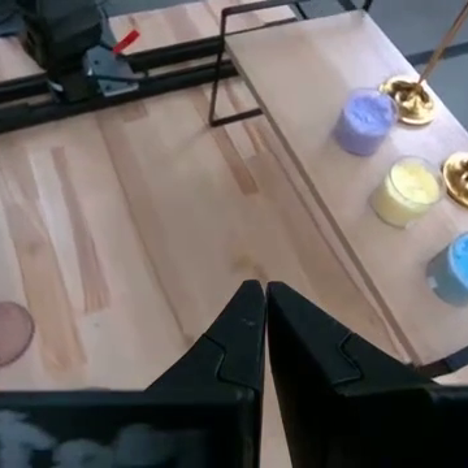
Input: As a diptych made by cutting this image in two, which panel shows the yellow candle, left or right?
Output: Right
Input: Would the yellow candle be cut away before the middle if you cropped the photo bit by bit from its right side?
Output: Yes
